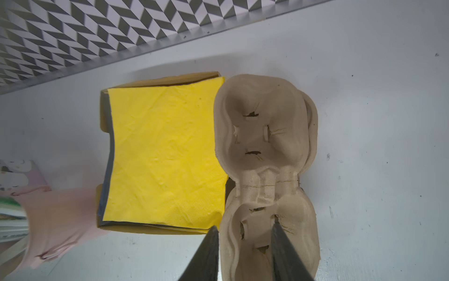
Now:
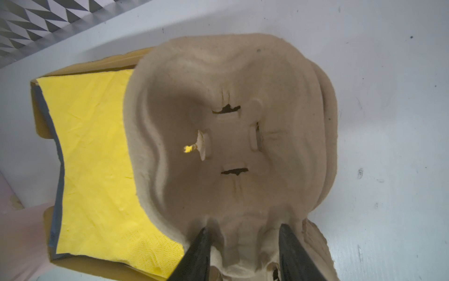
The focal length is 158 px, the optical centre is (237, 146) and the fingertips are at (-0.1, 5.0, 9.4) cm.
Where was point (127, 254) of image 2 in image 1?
[163, 217]
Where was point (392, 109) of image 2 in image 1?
[345, 117]
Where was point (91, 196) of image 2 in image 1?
[136, 175]
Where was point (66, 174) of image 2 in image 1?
[115, 159]
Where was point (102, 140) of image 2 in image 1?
[150, 133]
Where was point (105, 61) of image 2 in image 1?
[162, 79]
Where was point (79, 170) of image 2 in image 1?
[127, 156]
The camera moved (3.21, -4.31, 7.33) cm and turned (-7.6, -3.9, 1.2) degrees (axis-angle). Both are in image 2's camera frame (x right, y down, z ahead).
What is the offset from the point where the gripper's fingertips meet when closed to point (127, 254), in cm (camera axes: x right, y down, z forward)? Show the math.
Match in image 1: (163, 217)
Lens distortion: small
Without the rotation = (163, 217) rotated by (7.6, 3.9, -1.2) degrees = (180, 193)
Parallax in y = 193 - 254 = -61 px
Pixels from centre = 193 - 146 = 47 px
Depth = (focal length * move down - pixels from centre * move ahead) / parallax = (158 * (-4.31) - 47 * 7.33) / (-61) = (-680.98 - 344.51) / (-61) = -1025.49 / (-61) = 16.8 cm
Right of the camera ~ -11.9 cm
Down from the camera ~ 10.8 cm
From the fingertips = (right, down, depth) - fingertips = (-11.9, 10.8, 16.8) - (-0.1, 5.0, 9.4) = (-11.8, 5.8, 7.4) cm
Between the fingers? no
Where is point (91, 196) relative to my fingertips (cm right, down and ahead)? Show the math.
Match in image 1: (136, 175)
Lens distortion: small
Without the rotation = (136, 175) rotated by (7.6, 3.9, -1.2) degrees = (152, 155)
Parallax in x = 152 - 91 = 61 px
Pixels from centre = 152 - 237 = -85 px
Depth = (focal length * move right - pixels from centre * move ahead) / parallax = (158 * 3.21 - (-85) * 7.33) / 61 = (507.18 - (-623.05)) / 61 = 1130.23 / 61 = 18.5 cm
Right of the camera ~ -17.3 cm
Down from the camera ~ 5.5 cm
From the fingertips = (right, down, depth) - fingertips = (-17.3, 5.5, 18.5) - (-0.1, 5.0, 9.4) = (-17.2, 0.5, 9.1) cm
Between the fingers? no
